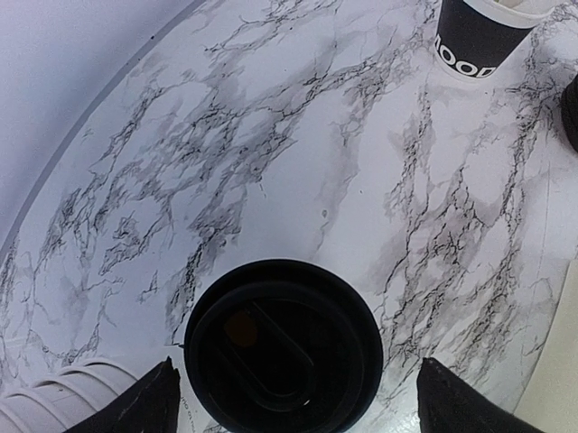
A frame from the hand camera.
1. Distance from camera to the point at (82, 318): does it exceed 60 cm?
no
